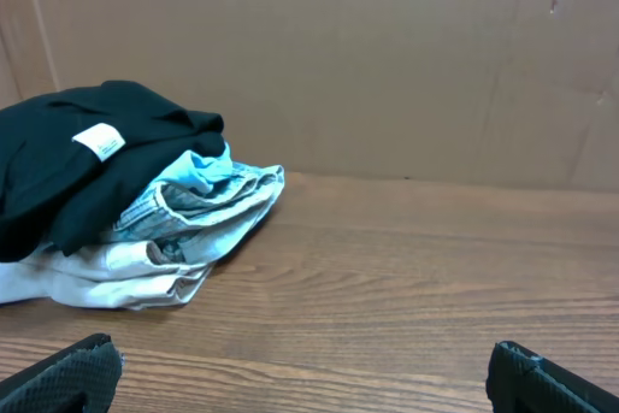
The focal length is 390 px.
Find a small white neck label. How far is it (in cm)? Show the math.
Position in the image: (99, 137)
Endpoints: (89, 129), (113, 153)
Size in pixels = √((113 − 89)² + (153 − 129)²) = 34 px
Real size ≈ 2.8 cm
Distance = focal length × real size / size in pixels = 390 × 2.8 / 34 = 32.1 cm
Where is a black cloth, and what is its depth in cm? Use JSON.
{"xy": [45, 194], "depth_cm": 28.1}
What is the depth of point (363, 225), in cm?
48.9
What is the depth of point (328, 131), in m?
0.599
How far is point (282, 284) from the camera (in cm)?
38.7
